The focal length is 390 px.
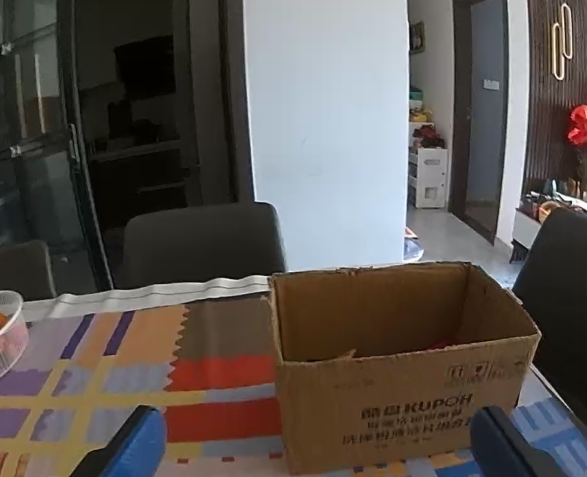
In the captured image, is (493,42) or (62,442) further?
(493,42)

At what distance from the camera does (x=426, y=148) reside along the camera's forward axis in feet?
11.396

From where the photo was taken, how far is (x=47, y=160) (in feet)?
4.847

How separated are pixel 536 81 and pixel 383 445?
2592 mm

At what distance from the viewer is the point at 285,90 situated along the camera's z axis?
1.348 m

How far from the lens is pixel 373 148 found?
4.750 feet

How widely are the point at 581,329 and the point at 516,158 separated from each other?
2.065m

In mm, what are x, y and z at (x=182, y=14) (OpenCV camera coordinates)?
(-482, -979, 1430)

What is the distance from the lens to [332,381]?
0.911 feet

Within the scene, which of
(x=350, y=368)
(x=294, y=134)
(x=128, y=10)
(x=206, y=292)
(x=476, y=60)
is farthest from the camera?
(x=476, y=60)

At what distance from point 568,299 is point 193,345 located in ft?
2.495

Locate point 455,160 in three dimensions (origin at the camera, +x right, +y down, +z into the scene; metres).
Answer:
(1.509, -0.780, 3.423)

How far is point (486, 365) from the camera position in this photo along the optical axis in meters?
0.282

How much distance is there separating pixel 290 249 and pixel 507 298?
48.88 inches

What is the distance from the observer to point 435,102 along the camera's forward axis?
361.1 cm

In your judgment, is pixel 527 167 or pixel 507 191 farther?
pixel 507 191

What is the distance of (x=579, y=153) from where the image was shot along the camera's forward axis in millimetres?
2146

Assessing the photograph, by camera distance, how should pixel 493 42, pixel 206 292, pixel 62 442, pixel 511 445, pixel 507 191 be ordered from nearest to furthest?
1. pixel 511 445
2. pixel 62 442
3. pixel 206 292
4. pixel 507 191
5. pixel 493 42

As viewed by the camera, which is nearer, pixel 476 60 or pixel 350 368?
pixel 350 368

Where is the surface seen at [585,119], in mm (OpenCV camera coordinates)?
(1874, -879, 1948)

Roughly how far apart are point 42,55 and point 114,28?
0.457 meters

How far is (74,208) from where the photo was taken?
1562 mm

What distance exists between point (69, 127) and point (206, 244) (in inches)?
42.24
